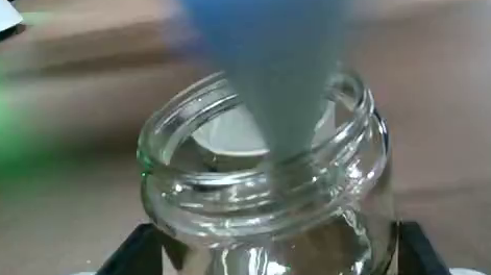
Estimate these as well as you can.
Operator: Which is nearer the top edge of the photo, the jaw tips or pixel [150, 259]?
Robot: the jaw tips
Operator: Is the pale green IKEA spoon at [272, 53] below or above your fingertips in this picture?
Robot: above
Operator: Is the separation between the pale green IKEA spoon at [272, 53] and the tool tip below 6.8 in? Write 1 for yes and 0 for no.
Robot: 1
